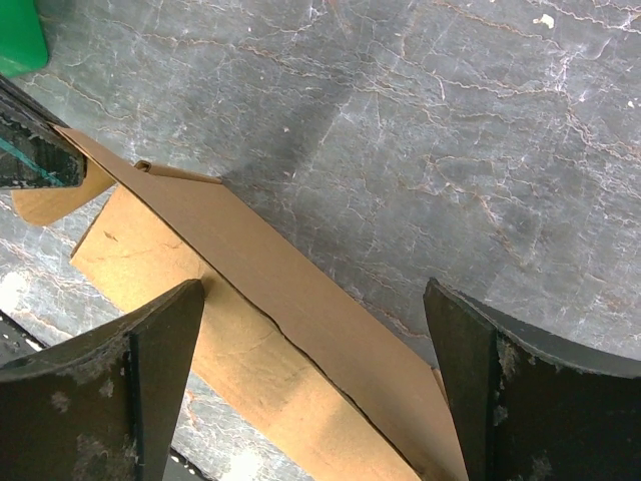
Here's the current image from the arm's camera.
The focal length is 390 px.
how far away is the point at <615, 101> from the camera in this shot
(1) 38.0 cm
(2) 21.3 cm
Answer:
(2)
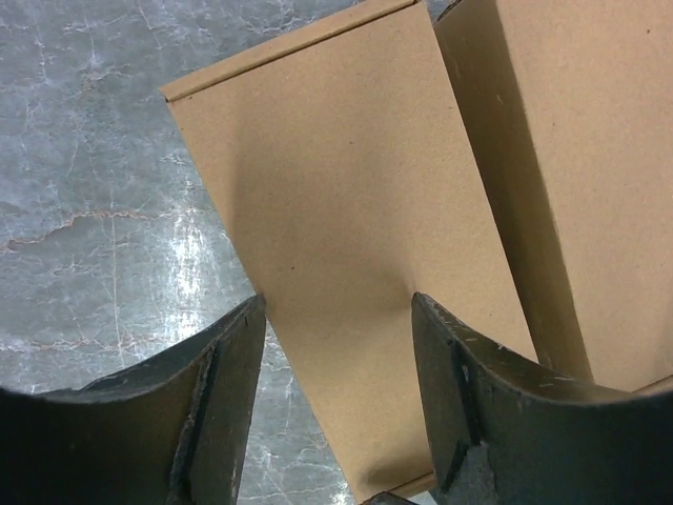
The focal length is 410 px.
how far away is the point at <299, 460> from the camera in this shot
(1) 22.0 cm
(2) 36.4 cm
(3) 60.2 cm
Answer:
(1)
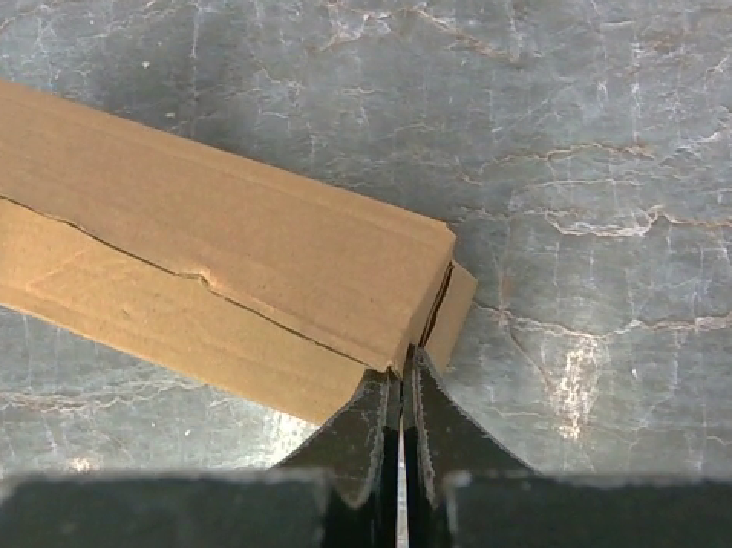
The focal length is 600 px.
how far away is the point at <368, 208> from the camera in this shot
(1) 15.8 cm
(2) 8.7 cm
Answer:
(1)
